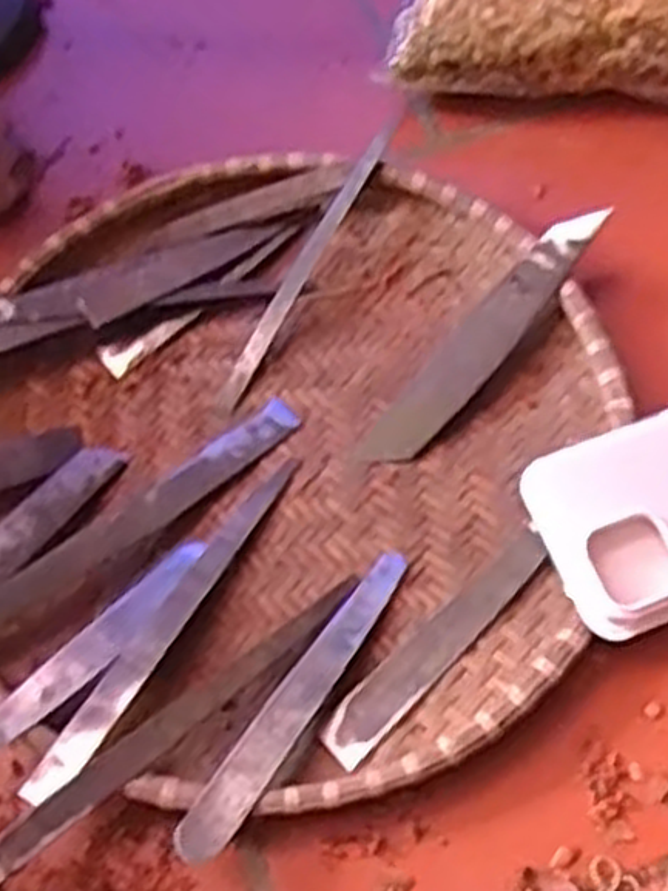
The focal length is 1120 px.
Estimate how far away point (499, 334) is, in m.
0.569
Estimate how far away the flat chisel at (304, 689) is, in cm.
49.3
